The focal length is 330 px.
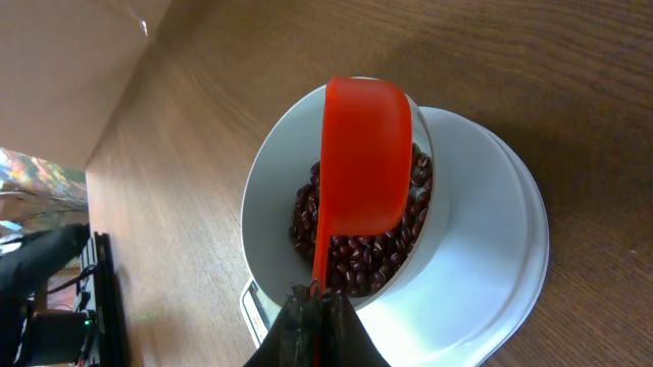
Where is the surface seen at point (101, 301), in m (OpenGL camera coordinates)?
(-0.321, -0.171, -0.474)

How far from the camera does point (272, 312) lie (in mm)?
251

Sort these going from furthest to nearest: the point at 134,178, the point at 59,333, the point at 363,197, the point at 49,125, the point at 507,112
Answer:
the point at 49,125 → the point at 134,178 → the point at 59,333 → the point at 507,112 → the point at 363,197

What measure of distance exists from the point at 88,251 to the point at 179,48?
1.335ft

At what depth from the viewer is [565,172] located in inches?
6.77

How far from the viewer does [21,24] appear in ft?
2.173

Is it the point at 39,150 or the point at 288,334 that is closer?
the point at 288,334

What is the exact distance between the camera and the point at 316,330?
2.91 inches

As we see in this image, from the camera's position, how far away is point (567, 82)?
18.4 cm

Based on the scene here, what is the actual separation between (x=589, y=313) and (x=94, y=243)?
666 millimetres

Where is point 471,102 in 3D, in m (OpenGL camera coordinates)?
(0.098, 0.053, -0.218)

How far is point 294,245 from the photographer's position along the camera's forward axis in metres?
0.204

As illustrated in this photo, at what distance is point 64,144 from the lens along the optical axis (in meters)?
0.811

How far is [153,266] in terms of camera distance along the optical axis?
442mm

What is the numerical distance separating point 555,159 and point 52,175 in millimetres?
2809

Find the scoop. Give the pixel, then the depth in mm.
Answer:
(364, 153), 109 mm

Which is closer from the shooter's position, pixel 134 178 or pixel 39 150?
pixel 134 178

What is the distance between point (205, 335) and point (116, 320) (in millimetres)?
226
